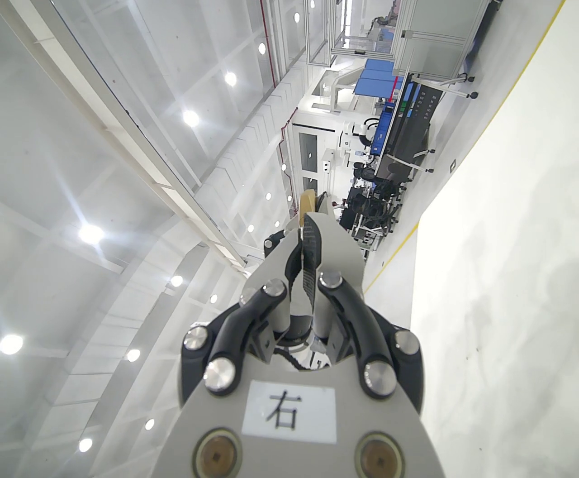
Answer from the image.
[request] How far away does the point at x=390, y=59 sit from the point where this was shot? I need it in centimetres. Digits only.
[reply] 267.7
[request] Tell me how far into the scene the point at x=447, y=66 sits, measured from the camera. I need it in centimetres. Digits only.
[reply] 236.5
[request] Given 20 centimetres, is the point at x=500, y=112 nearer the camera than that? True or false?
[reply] false
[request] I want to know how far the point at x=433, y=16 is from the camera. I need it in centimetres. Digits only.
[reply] 206.3
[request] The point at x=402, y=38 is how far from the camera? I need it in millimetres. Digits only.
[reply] 2332
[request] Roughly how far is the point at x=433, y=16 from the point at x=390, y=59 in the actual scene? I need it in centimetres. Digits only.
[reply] 64.8
